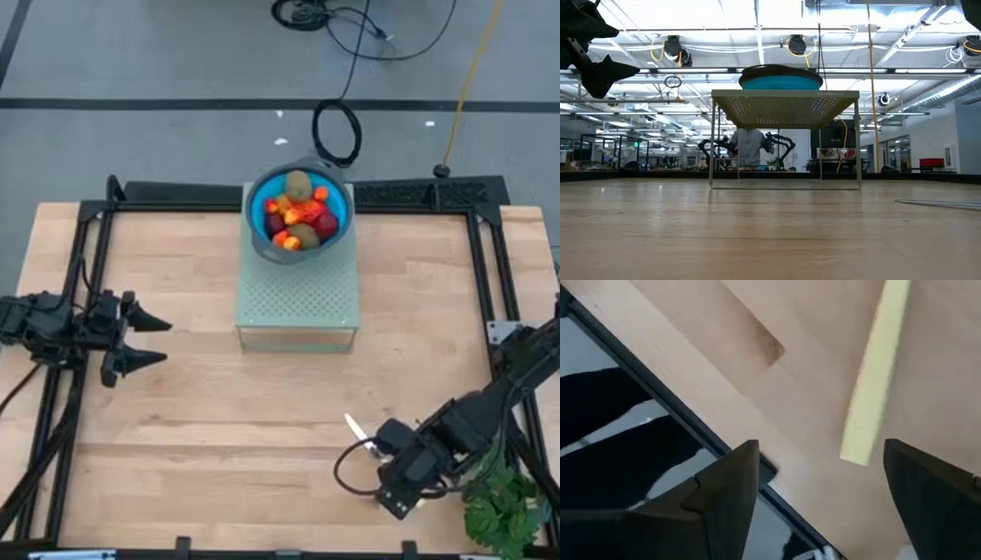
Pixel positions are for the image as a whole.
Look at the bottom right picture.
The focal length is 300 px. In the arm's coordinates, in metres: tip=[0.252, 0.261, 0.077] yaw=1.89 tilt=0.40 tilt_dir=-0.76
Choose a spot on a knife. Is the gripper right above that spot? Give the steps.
Knife: pixel (875, 385)
Going straight down, the gripper lands at: (854, 372)
Error right in the picture ≈ 0.013 m
Error up in the picture ≈ -0.001 m
Picture right, in the arm's axes = (cos(yaw), sin(yaw)) = (cos(1.89), sin(1.89)) = (-0.314, 0.949)
Picture up, in the arm's axes = (-sin(yaw), cos(yaw)) = (-0.949, -0.314)
Move = error right × picture right + error up × picture up = 0.013 × (-0.314, 0.949) + (-0.001) × (-0.949, -0.314) = (-0.003, 0.013) m
Goal = tip + move = (0.252, 0.261) + (-0.003, 0.013) = (0.249, 0.274) m
Distance to move = √((-0.003)² + 0.013²) = 0.013 m
Lined up (within 0.02 m)? 0.013 < 0.02, so yes
